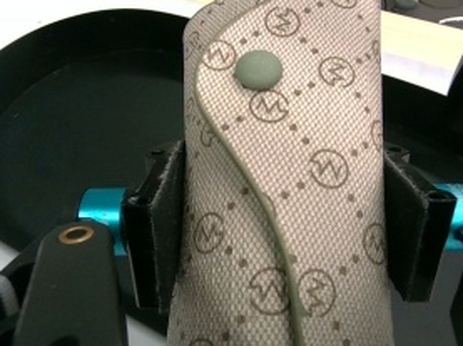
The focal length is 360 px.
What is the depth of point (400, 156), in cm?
9.7
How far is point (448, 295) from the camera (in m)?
0.15
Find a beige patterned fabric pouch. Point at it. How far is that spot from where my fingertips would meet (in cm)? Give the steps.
Where the fingertips would meet: at (272, 209), depth ≈ 11.2 cm
Beige patterned fabric pouch: at (281, 313), depth ≈ 7.5 cm
Forward = object depth − fingertip depth = 7.5 − 11.2 = -3.7 cm
Right of the fingertips ≈ -0.1 cm
Down from the fingertips ≈ 1.9 cm
Straight-line distance = √(forward² + right² + down²) = √((-3.7)² + (-0.1)² + 1.9²) = 4.2 cm
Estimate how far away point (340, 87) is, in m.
0.09
